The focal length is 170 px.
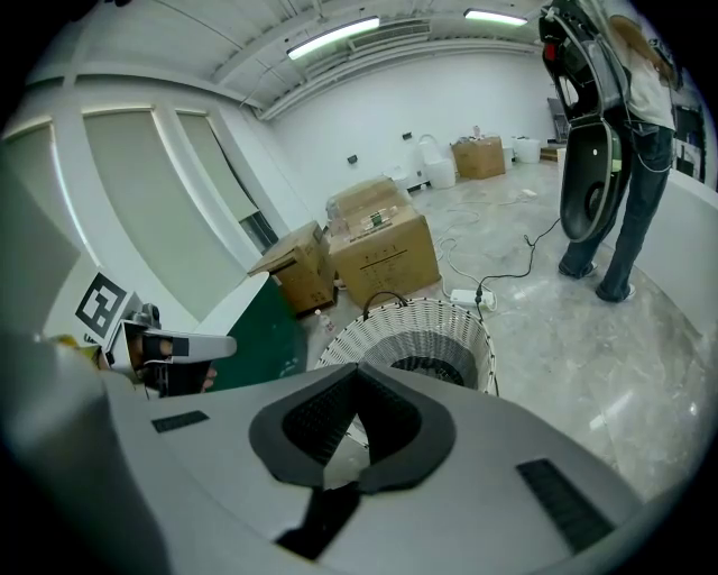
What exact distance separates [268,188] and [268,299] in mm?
1905

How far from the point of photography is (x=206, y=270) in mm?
1129

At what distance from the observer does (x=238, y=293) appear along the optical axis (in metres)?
1.03

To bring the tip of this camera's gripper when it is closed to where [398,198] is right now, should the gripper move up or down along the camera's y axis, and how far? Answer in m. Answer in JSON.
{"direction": "up", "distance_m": 0.604}

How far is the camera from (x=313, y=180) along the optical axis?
293.6cm

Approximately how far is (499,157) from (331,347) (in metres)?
3.49

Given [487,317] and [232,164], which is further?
[232,164]

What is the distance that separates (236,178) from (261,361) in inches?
92.18

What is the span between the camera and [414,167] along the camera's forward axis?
2776 millimetres

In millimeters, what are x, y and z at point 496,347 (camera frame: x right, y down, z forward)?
(574, 278, 577)

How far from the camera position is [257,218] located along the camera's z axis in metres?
2.02

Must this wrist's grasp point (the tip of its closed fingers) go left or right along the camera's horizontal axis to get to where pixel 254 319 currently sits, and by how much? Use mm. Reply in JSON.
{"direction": "left", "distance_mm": 446}

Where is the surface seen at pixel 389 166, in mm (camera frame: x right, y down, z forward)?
(553, -2150, 2798)

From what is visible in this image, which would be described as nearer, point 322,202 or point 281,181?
point 281,181

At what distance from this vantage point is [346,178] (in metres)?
2.93

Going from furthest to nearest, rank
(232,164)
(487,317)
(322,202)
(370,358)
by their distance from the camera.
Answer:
(322,202) → (232,164) → (487,317) → (370,358)

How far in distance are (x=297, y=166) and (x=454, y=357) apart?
3.67m

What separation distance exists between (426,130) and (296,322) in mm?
3659

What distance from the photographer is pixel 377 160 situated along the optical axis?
2.74 metres

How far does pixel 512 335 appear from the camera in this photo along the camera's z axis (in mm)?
573

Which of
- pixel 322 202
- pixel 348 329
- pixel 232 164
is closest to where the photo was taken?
pixel 348 329

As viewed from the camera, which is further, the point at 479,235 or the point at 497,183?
the point at 497,183

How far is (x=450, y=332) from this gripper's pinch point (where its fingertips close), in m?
0.45

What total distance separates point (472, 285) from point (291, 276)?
3.723ft

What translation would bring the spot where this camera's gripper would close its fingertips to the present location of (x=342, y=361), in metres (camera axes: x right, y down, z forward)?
(-0.046, 0.186, 0.375)

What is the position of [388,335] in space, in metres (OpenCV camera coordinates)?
(0.095, 0.177, 0.544)

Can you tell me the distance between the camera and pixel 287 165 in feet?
8.57
